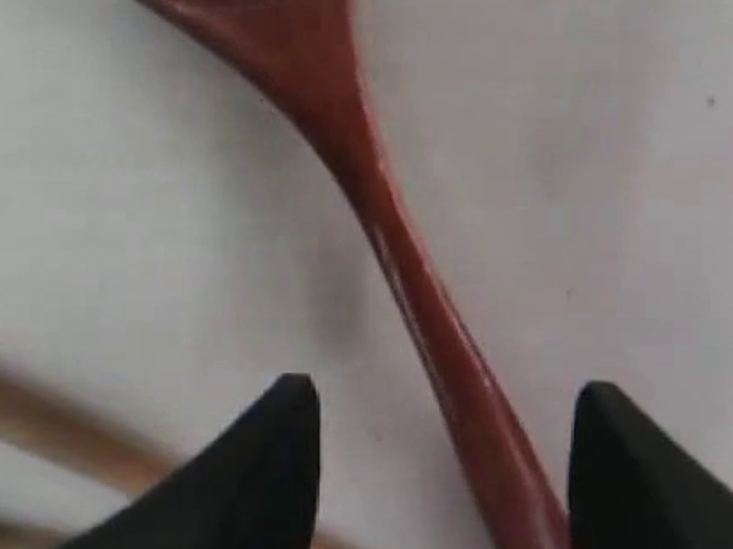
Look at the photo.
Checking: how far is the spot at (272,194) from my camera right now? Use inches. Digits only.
5.1
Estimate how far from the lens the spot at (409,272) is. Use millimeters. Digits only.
132
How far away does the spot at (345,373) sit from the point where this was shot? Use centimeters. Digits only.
14.5
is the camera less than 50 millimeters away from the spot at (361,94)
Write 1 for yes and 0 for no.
0
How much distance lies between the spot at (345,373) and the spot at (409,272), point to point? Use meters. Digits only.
0.024
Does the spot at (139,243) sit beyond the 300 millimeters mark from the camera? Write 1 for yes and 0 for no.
0
